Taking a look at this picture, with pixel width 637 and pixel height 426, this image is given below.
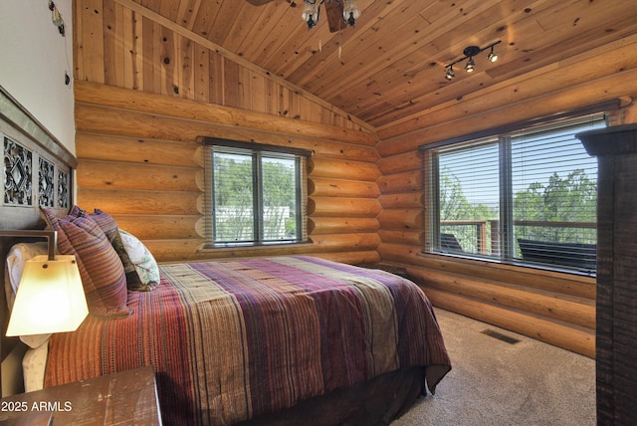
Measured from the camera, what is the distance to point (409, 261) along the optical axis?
4168 millimetres

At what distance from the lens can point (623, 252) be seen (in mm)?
584

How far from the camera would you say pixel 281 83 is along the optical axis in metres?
3.90

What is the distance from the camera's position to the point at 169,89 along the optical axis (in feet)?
10.7

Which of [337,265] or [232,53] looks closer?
[337,265]

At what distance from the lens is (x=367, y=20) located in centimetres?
271

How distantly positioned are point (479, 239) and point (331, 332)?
8.33 ft

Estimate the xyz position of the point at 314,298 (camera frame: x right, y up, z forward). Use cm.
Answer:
(-2, -46, 163)

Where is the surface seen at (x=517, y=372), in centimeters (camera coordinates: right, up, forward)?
(148, -119, 226)

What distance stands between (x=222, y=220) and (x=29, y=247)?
94.7 inches

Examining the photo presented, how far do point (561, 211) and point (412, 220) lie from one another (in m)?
1.63

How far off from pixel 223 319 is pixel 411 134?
3.52 metres

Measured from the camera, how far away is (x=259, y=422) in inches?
55.2

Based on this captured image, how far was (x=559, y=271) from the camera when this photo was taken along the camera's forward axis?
2725mm

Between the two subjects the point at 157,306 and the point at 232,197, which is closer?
the point at 157,306

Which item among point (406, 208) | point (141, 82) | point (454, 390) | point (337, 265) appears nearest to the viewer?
point (454, 390)

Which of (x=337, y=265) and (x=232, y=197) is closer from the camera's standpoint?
(x=337, y=265)

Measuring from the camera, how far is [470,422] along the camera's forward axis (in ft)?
5.69

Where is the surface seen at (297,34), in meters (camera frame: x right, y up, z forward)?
(-0.21, 1.79, 3.04)

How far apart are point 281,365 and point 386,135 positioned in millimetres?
3729

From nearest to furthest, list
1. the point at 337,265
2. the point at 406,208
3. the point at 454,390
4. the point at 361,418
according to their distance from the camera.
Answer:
the point at 361,418 < the point at 454,390 < the point at 337,265 < the point at 406,208

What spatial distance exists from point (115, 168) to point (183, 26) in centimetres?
170

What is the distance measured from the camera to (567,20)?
2.29 meters
